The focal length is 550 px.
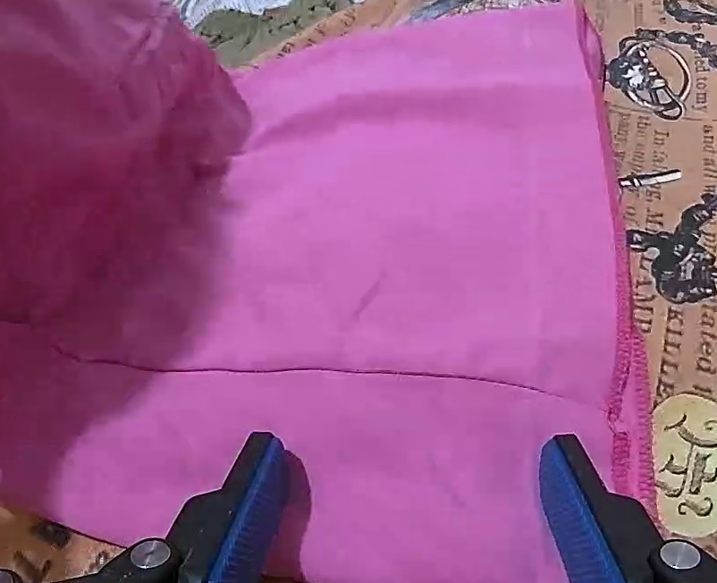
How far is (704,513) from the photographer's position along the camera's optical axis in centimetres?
10.6

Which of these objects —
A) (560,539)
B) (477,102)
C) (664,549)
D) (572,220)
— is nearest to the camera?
(664,549)

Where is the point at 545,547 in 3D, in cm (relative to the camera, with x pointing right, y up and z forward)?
(3.6, -5.1, 9.6)

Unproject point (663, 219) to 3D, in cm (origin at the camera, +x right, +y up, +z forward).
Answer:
(11.0, 2.7, 17.7)

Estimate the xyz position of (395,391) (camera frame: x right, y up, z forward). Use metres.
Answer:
(0.009, -0.024, 0.130)

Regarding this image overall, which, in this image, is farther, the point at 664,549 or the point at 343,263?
the point at 343,263

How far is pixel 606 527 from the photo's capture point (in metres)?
0.076

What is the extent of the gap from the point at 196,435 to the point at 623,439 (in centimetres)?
10.2

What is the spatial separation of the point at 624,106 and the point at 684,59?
0.051m

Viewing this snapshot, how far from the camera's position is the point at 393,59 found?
0.212m

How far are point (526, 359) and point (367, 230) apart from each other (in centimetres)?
6.4

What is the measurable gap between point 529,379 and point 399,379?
1.23 inches

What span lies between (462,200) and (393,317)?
0.152 ft

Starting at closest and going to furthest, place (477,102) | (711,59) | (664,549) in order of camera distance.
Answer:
(664,549)
(477,102)
(711,59)

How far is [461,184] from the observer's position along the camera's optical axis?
0.553ft

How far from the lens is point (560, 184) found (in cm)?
16.3

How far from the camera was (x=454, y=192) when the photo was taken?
167mm

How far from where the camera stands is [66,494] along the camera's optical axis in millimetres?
121

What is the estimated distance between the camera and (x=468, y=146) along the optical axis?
0.584ft

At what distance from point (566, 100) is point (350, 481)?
0.504 feet

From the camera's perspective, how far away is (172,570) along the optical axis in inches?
2.82

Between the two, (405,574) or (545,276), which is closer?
(405,574)
